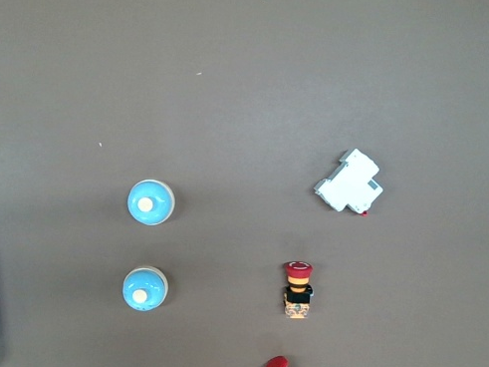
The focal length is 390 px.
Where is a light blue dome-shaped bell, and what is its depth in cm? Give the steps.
Position in the image: (146, 282)
Edges: (122, 288), (167, 288)
Size in the image = 167 - 122 = 45 px
Real size ~ 6.2 cm
Distance = focal length * real size / size in the image = 390 * 6.2 / 45 = 53.7 cm
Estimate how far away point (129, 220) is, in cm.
55.5
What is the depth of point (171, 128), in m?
0.53
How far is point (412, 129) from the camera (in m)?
0.53
